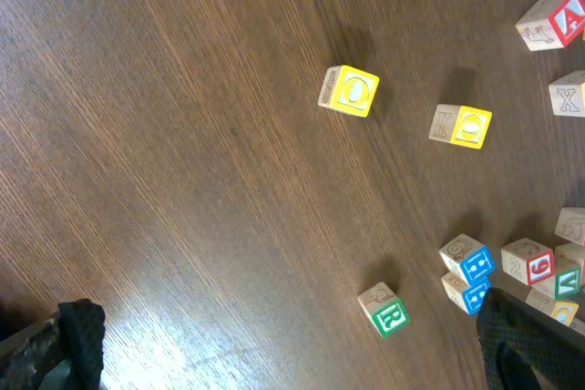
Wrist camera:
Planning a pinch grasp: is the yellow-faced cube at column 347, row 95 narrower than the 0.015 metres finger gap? no
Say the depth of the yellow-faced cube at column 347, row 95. about 0.258 metres
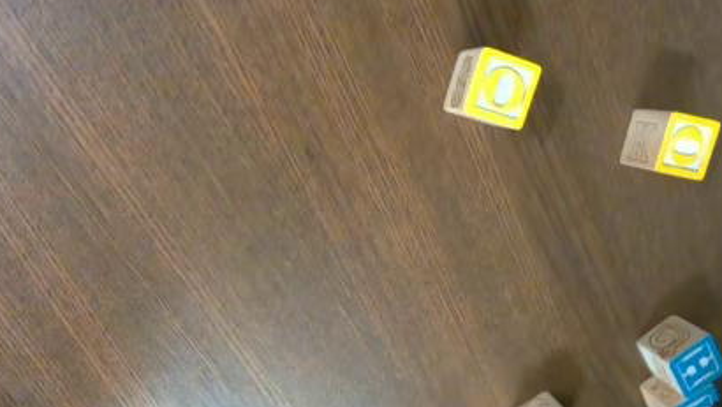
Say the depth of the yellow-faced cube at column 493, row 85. about 0.257 metres
